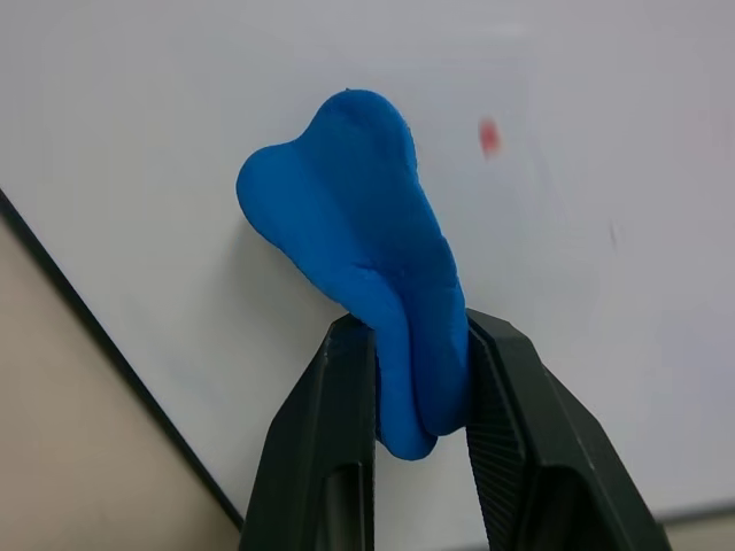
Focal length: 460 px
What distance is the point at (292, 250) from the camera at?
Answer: Maybe 3.8 inches.
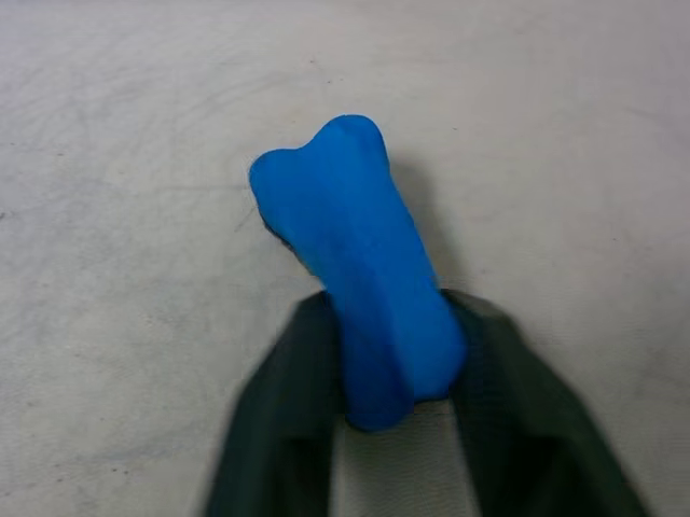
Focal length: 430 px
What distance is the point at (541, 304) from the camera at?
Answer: Maybe 4.4 inches.
